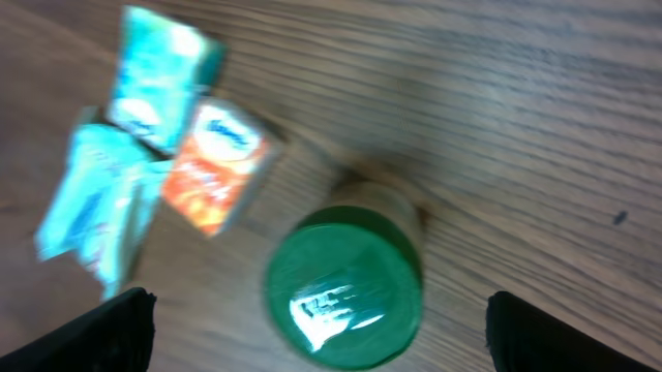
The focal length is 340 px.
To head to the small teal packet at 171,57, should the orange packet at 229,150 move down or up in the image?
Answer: Up
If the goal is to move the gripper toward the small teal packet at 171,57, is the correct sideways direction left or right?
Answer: Left
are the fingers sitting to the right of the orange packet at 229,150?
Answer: Yes
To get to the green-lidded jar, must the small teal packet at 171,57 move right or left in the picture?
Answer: Right
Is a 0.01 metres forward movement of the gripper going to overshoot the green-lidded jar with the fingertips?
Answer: No
